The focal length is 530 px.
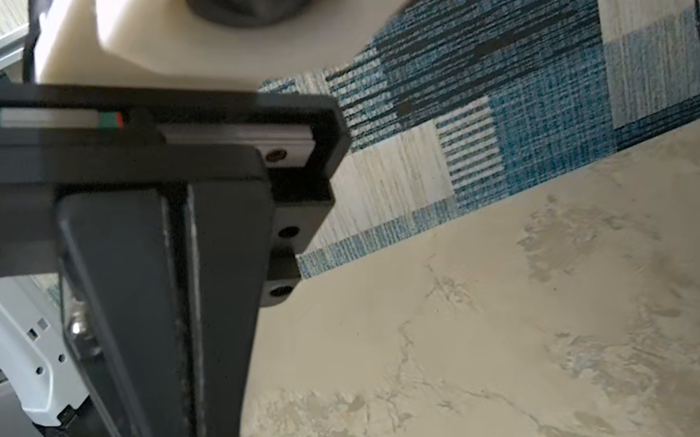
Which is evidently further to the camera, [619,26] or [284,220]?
[619,26]

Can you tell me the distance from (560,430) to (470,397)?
73mm

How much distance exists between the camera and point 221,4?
64 millimetres

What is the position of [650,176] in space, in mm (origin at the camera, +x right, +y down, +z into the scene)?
(312, -43, 645)

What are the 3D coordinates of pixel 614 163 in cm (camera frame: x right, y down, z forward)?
(29.5, -6.0, 68.5)

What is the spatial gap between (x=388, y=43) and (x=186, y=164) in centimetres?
59.0

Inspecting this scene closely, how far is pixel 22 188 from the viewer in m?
0.095

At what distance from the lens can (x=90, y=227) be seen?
0.322 ft

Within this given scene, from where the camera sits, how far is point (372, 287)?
64.8 cm

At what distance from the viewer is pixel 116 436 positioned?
0.124 meters

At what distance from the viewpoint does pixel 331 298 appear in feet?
2.163

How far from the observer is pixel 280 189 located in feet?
0.480

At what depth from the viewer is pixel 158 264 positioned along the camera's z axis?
0.102m

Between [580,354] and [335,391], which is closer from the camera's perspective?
[580,354]

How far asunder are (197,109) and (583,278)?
50.3 centimetres

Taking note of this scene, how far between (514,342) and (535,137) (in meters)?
0.324

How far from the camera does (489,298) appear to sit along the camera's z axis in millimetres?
570

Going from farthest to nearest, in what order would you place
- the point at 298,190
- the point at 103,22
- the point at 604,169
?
1. the point at 604,169
2. the point at 298,190
3. the point at 103,22

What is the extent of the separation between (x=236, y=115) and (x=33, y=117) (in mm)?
46

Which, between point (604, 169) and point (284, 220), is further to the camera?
point (604, 169)

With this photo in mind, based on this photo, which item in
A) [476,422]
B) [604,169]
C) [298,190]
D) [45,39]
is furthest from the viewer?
[604,169]

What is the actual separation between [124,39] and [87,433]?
1.385 ft

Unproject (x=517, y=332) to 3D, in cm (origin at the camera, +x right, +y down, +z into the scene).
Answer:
(14.5, 9.8, 52.4)
